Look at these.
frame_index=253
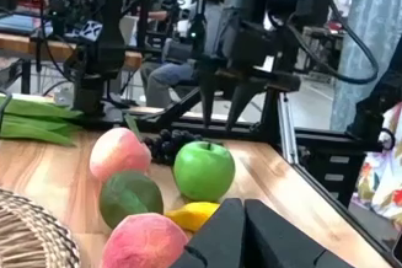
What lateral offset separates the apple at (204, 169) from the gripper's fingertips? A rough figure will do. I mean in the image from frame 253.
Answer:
left: 2 cm
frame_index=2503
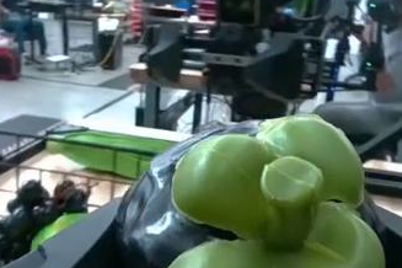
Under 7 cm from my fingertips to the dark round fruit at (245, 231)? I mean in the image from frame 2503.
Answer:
yes
